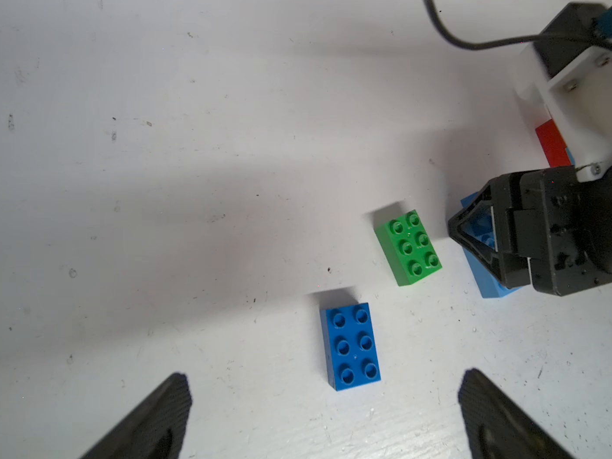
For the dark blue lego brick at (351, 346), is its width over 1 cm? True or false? true
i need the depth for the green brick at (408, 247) 22.7 cm
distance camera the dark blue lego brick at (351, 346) 19.7 cm
